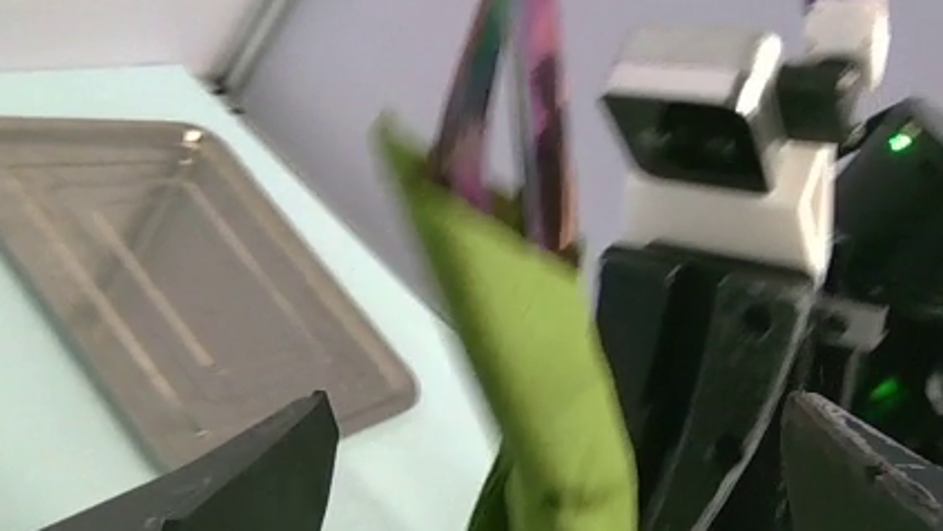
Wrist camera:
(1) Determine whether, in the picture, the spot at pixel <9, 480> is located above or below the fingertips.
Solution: below
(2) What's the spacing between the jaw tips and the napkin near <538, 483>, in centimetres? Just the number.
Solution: 1.5
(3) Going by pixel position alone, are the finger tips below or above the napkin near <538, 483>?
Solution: above
